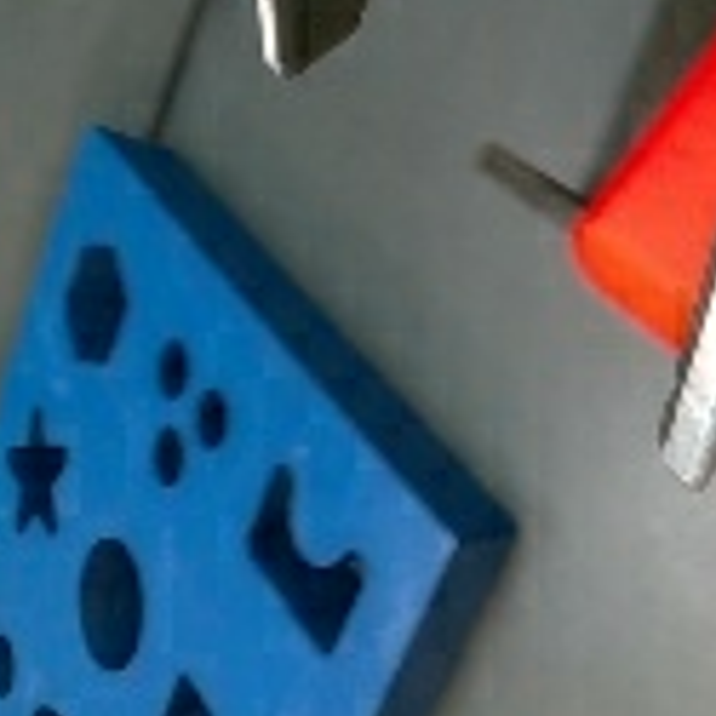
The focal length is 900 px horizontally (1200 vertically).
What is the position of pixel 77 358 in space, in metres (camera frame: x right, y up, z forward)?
(-0.123, 0.000, 0.407)

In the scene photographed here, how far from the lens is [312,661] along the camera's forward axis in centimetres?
32.2

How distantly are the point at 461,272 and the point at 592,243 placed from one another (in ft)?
0.382

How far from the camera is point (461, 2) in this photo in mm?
355

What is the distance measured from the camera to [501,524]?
0.326 metres

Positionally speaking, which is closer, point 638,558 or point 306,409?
point 638,558

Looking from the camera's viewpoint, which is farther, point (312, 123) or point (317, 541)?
point (312, 123)

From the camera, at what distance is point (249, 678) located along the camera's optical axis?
0.340 meters

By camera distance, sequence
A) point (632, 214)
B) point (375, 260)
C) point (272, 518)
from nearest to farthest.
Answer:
point (632, 214) → point (272, 518) → point (375, 260)

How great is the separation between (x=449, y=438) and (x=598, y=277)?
0.389 ft

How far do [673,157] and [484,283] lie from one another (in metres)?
0.115

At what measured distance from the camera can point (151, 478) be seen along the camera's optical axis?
0.374 m

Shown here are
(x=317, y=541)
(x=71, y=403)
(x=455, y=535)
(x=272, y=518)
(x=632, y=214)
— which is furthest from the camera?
(x=71, y=403)

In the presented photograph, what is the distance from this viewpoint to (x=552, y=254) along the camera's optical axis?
32.7cm

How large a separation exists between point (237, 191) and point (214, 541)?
13.1 cm

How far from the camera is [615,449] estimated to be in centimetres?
31.0

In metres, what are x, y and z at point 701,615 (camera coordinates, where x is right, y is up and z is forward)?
(0.115, -0.065, 0.290)

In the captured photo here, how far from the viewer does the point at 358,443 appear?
0.314m

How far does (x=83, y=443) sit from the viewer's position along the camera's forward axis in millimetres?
400

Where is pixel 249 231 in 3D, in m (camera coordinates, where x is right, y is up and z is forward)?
(-0.049, 0.043, 0.416)

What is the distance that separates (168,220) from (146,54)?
9.3cm

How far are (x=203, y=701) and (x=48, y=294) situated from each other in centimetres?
15.4
